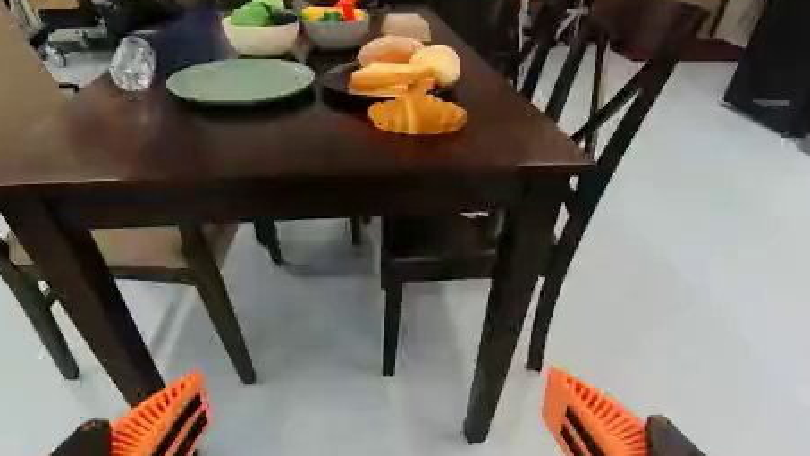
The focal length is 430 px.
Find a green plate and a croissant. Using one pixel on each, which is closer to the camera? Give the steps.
Green plate: at (229, 81), depth ≈ 76.7 cm
Croissant: at (415, 113), depth ≈ 59.6 cm
Compare the depths: 59.6 < 76.7
Closer: croissant
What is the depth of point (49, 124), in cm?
62.4
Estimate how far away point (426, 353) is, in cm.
123.0
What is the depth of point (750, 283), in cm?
152.6
